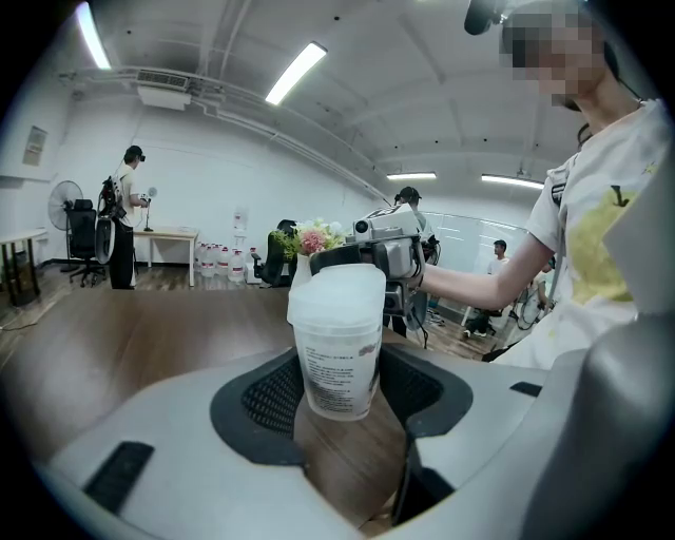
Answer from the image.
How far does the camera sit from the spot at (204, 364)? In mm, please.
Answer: 254 millimetres
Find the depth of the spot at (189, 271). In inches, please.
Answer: 82.1 inches
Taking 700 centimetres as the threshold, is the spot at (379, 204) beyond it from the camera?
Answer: no
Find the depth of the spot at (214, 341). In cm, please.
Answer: 32.8 centimetres
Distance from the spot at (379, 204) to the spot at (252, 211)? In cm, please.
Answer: 372.7 centimetres
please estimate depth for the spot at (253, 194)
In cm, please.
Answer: 265.3 centimetres
